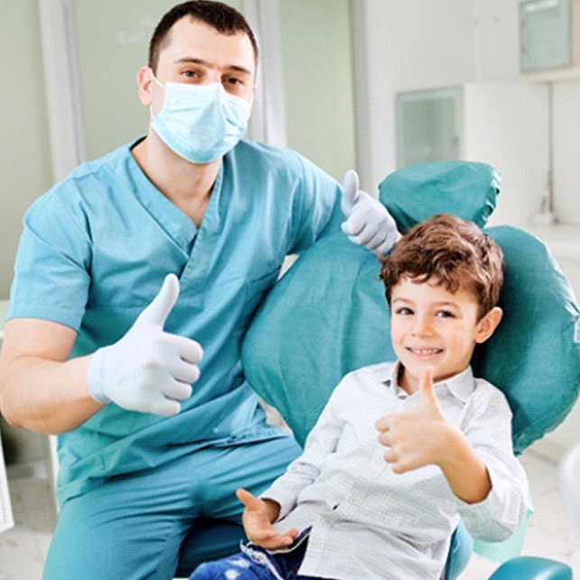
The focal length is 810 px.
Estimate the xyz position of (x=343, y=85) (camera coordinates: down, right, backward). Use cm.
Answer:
(-84, 22, -334)

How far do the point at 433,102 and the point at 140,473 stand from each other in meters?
2.15

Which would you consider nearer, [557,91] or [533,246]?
[533,246]

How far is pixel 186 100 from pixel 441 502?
866mm

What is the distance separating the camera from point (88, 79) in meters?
2.89

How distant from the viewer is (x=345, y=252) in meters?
1.48

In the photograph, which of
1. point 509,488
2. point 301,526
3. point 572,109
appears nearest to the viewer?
point 509,488

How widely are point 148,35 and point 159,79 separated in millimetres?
1480

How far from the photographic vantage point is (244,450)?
158cm

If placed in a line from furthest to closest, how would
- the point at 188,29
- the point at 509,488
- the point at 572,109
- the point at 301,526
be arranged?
the point at 572,109 → the point at 188,29 → the point at 301,526 → the point at 509,488

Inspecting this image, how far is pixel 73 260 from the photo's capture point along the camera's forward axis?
4.74 feet

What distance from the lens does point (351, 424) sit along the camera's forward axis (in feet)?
4.15

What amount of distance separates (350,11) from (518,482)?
2.65 metres

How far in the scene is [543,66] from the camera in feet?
9.56

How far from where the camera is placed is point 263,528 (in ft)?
3.91

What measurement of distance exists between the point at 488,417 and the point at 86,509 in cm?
73

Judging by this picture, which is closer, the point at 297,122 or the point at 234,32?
the point at 234,32

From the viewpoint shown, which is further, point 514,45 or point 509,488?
point 514,45

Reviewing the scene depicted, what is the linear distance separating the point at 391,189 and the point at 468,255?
375mm

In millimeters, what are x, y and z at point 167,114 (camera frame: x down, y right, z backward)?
(-333, -232, -1542)

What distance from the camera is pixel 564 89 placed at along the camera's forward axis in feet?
10.3

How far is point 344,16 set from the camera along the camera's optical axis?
10.8 feet

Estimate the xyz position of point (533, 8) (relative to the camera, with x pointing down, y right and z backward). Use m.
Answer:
(-1.00, 0.87, -2.89)
